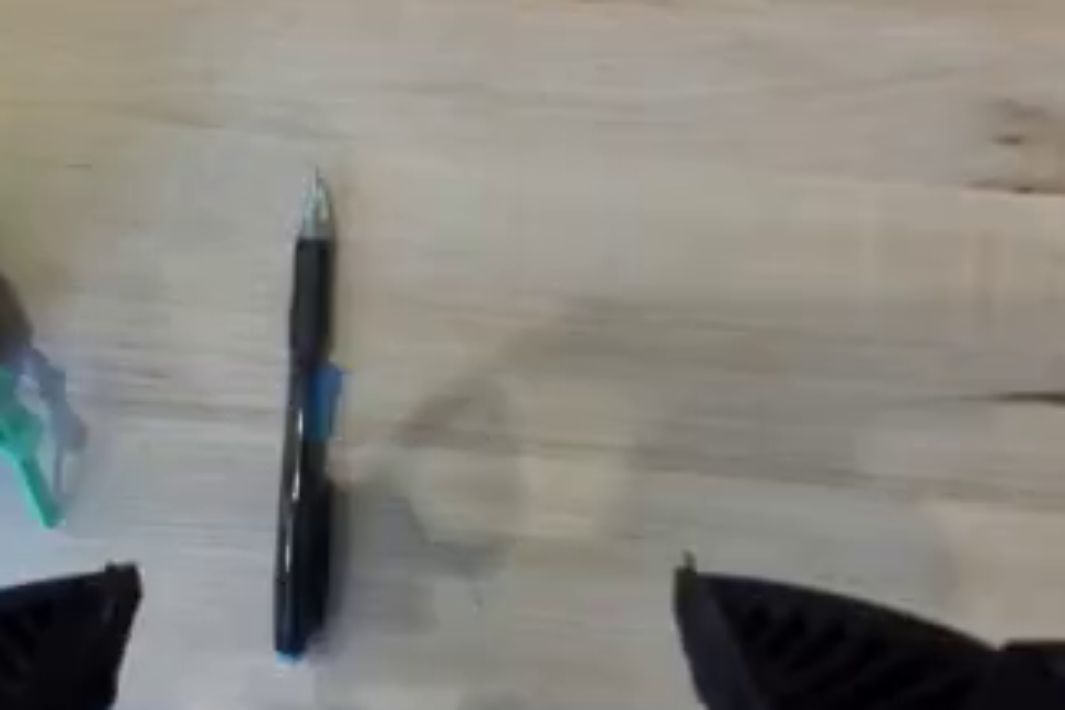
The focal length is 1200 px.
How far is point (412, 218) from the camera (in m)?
0.368
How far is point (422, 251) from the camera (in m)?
0.368
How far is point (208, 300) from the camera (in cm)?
37.5
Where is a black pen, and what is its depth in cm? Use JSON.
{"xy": [304, 461], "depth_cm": 36.9}
